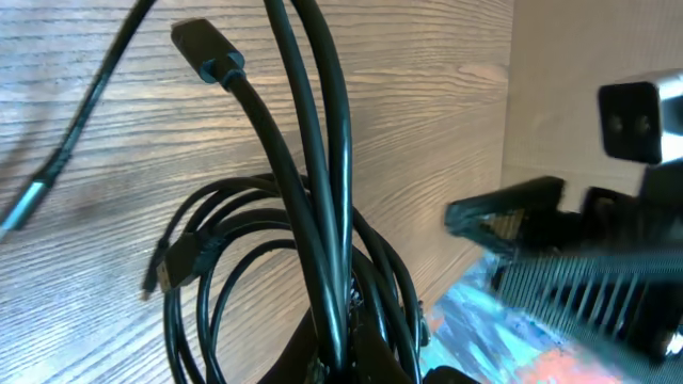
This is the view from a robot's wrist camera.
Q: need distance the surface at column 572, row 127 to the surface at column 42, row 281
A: 85.0 cm
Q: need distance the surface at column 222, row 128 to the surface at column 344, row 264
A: 24.6 cm
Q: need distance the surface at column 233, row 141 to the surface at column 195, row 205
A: 6.1 cm
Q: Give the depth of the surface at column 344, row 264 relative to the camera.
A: 6.7 cm
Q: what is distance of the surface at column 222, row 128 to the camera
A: 28.2 cm
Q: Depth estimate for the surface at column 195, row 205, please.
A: 27.5 cm
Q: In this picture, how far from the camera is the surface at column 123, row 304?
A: 24.8 cm
